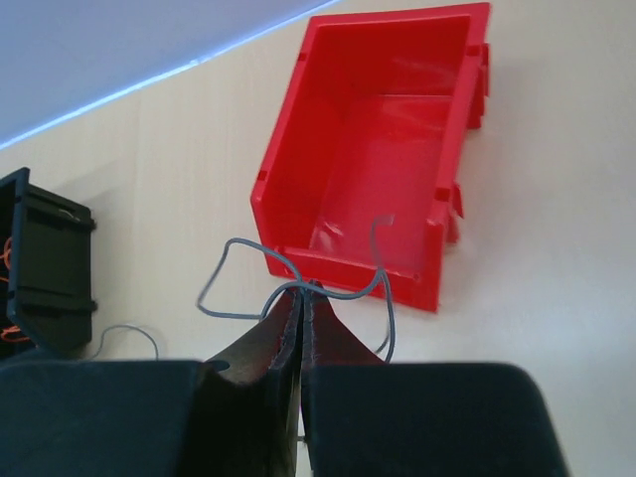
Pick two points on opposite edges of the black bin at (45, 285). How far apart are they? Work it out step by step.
True span ≈ 14.4 cm
Edge pixels: (48, 192), (48, 351)
Span in pixels = 351 − 192 = 159 px
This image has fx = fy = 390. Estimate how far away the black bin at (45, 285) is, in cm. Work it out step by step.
Depth = focal length × true span ÷ span in pixels = 390 × 14.4 ÷ 159 = 35.3 cm
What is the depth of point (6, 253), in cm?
38.7
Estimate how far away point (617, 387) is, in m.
0.21
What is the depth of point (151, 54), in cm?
42.2
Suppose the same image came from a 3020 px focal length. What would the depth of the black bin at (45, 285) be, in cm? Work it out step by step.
Depth = focal length × true span ÷ span in pixels = 3020 × 14.4 ÷ 159 = 273.5 cm
